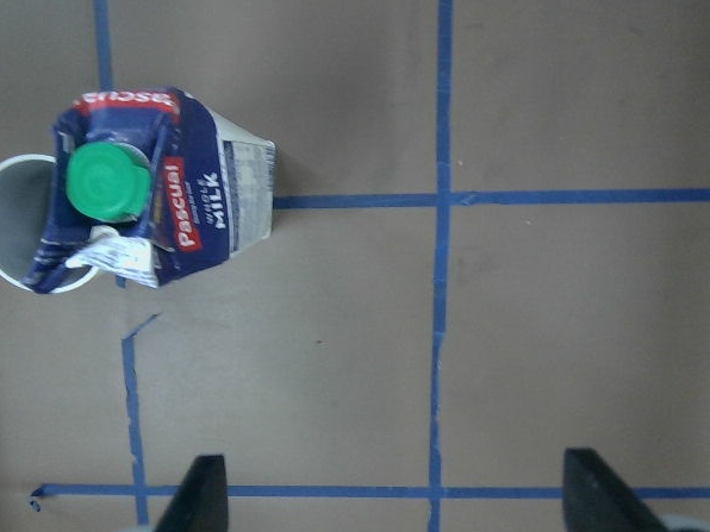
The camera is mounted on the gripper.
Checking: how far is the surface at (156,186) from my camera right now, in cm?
Roughly 22.5 centimetres from the viewpoint.

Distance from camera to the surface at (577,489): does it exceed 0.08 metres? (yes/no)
yes

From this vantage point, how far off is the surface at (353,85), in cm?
The camera is 39.4 centimetres from the surface at (353,85).

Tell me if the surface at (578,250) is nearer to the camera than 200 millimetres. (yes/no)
no

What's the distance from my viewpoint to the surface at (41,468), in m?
Around 0.462 metres.

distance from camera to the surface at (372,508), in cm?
Estimated at 45.9 centimetres.

